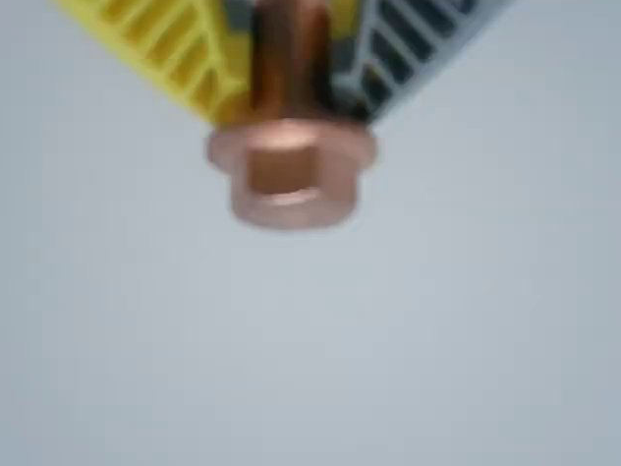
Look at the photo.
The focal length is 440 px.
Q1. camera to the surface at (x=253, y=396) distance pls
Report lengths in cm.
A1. ~39.8 cm

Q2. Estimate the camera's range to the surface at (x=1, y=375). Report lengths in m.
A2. ~0.395 m

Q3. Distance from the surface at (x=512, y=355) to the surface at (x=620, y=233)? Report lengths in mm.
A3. ~147 mm

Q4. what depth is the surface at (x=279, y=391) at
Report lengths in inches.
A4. ~15.7 in

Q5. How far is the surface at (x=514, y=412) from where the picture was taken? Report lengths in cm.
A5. ~39.4 cm

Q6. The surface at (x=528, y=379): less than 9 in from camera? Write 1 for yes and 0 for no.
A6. 0

